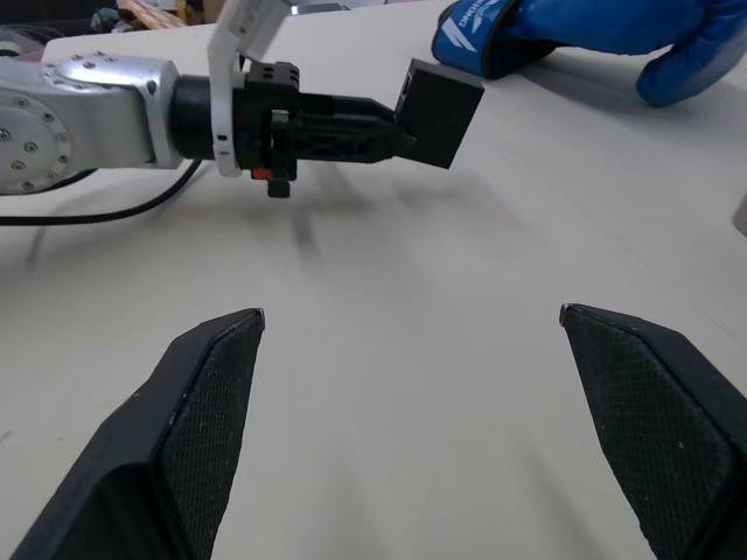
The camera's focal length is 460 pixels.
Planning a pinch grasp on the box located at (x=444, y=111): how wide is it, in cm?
4.7 centimeters or so.
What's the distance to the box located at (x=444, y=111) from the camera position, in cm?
That's 28.3 centimeters.
